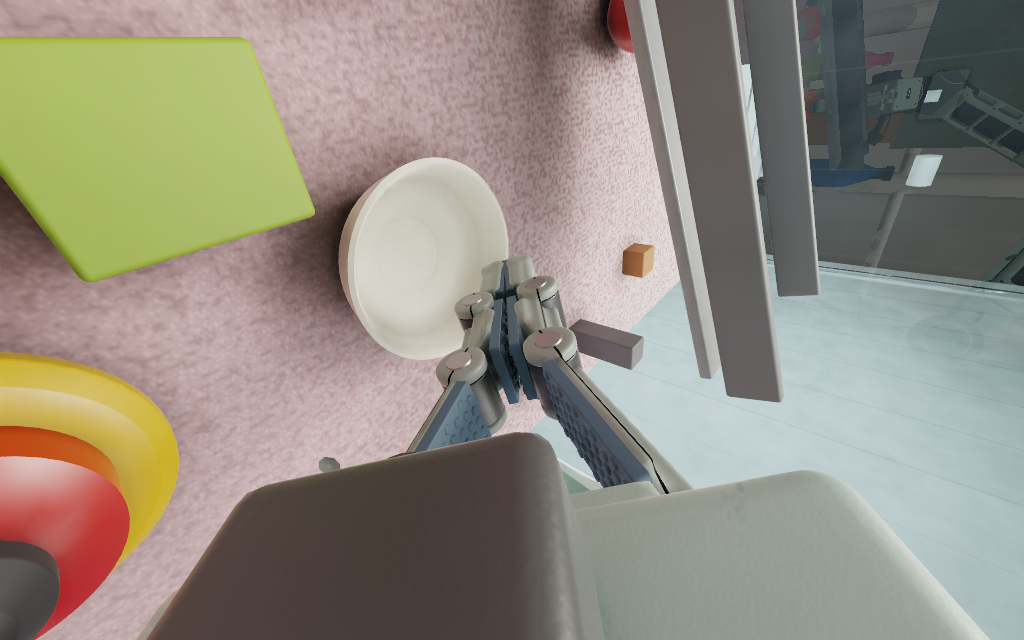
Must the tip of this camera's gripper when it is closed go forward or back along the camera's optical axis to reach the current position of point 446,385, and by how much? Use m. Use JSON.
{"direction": "back", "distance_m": 0.060}

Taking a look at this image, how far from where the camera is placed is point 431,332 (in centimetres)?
21.7

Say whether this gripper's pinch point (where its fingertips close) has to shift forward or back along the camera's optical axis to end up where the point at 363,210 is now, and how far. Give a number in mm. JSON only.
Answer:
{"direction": "back", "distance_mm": 18}

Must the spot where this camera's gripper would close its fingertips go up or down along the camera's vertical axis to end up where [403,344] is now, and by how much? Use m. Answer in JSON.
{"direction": "down", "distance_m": 0.022}

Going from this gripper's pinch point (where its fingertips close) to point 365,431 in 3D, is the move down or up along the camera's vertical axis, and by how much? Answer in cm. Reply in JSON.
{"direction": "down", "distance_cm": 7.6}

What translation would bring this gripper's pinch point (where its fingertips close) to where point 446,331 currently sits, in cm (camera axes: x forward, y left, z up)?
(4.8, 3.8, -1.6)

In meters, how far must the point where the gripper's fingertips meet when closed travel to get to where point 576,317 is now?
0.230

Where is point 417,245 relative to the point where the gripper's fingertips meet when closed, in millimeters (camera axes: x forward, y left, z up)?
(43, 53, 32)

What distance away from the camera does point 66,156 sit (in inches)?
3.40

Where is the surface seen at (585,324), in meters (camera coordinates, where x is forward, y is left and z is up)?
(0.386, -0.074, -0.005)

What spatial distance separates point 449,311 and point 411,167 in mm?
90

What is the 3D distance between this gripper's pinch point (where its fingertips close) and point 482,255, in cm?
6.9

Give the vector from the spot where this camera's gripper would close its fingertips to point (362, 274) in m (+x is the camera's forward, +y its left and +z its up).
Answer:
(0.017, 0.074, 0.013)

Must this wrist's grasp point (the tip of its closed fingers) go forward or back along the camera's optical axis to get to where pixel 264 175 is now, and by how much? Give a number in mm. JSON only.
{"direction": "back", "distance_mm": 56}

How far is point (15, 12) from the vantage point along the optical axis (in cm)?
10.5

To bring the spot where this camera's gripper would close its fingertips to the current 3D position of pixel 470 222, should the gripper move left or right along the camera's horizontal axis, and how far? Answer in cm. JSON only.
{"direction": "left", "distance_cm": 2.4}

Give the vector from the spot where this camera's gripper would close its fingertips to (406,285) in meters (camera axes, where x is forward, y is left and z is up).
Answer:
(0.044, 0.060, 0.010)

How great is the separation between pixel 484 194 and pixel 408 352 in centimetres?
9.2

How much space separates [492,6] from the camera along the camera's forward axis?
0.222 meters

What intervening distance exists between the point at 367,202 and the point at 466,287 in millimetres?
91
